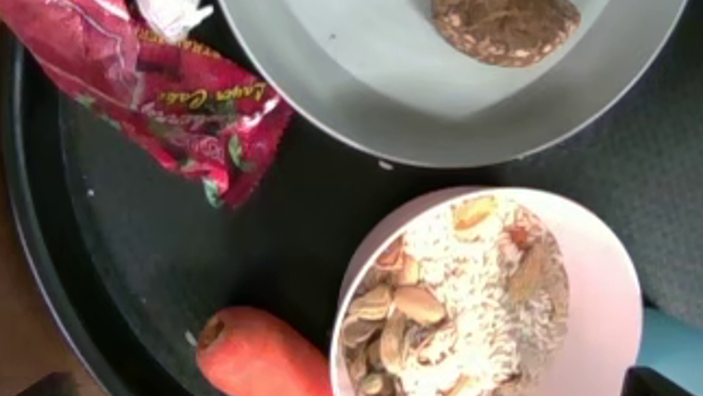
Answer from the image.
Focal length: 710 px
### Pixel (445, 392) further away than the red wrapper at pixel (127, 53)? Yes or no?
yes

